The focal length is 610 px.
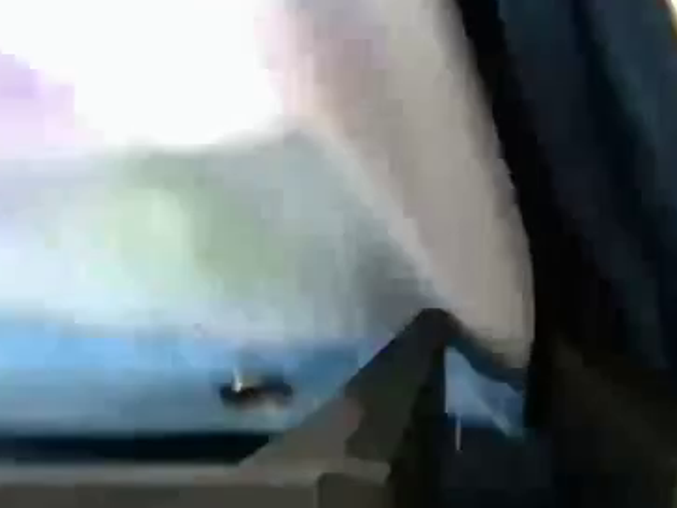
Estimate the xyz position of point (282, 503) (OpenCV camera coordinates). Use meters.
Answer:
(-0.003, 0.014, 0.036)

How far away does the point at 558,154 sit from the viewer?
105 millimetres

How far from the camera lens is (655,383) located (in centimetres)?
7.2

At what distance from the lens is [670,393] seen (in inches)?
2.71

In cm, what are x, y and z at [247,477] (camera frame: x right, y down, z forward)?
(-0.5, 1.3, 3.6)

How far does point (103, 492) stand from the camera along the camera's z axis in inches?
1.47

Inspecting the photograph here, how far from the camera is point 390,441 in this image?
0.205 feet

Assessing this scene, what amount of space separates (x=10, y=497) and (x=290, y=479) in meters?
0.016

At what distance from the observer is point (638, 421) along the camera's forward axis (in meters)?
0.064

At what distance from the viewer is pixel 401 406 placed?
0.230ft

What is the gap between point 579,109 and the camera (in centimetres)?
10.4

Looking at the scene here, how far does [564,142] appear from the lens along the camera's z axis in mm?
105

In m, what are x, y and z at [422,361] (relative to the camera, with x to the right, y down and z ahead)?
(0.012, 0.015, 0.083)
